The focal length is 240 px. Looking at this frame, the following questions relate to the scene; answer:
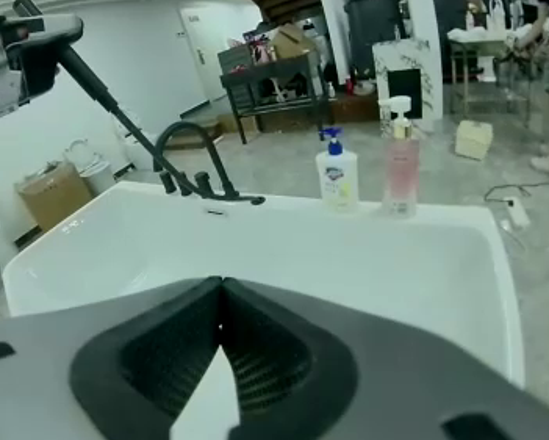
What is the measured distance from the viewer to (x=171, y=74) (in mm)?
3171

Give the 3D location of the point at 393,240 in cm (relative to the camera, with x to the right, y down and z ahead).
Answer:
(26.7, 5.1, 53.1)

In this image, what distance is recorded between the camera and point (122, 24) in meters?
2.18

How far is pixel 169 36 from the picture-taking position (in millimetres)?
2950

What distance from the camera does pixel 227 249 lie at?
0.81 meters

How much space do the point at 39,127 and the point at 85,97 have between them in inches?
27.79

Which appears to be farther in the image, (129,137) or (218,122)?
(218,122)

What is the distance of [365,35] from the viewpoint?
195.5 centimetres

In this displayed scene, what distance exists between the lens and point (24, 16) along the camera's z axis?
0.11 metres

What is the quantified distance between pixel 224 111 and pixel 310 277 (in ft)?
12.09

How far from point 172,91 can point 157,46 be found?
2.675ft

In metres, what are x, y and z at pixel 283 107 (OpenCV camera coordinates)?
(0.131, -1.160, 2.295)

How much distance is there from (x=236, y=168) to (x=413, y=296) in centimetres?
187.8

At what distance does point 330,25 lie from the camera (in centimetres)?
199.9

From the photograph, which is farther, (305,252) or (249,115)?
(249,115)

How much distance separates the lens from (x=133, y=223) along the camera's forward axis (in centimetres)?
104.6

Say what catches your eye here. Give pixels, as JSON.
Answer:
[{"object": "person", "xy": [545, 5]}, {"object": "hose", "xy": [110, 105]}]

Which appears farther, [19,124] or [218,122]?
[218,122]
